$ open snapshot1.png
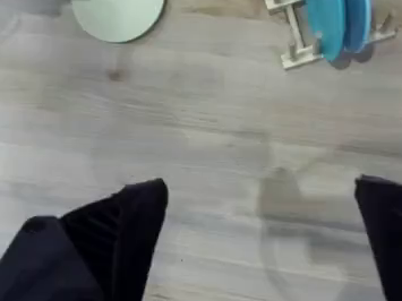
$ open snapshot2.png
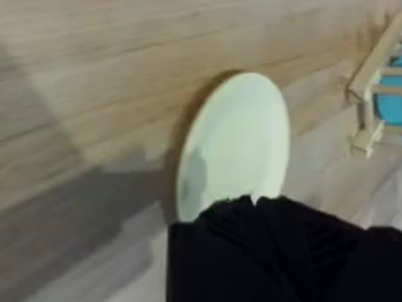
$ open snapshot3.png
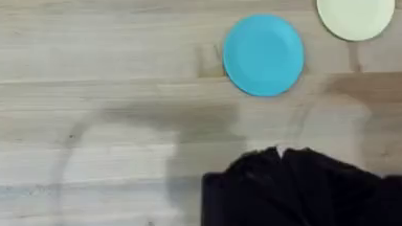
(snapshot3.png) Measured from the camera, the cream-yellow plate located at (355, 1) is 56.0 cm away.
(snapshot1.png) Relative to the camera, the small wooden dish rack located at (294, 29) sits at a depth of 45.7 cm.
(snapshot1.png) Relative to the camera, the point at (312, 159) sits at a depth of 45.7 cm.
